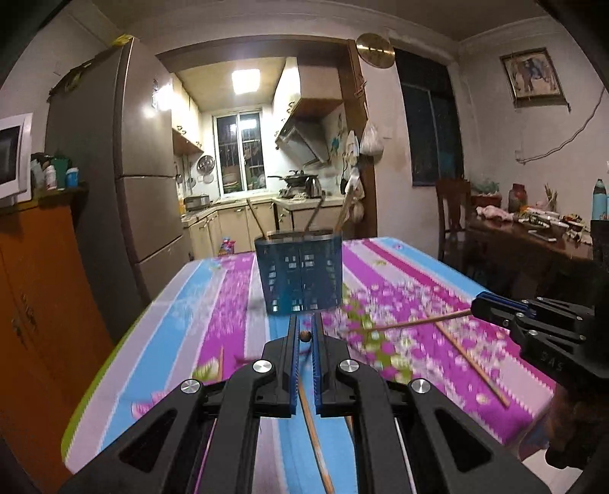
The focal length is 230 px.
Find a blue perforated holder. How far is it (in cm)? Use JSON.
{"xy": [299, 265], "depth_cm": 39.1}
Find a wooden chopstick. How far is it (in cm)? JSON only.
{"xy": [311, 434], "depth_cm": 18.9}
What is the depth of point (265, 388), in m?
0.072
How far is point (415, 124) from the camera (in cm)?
157.3
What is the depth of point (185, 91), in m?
1.943
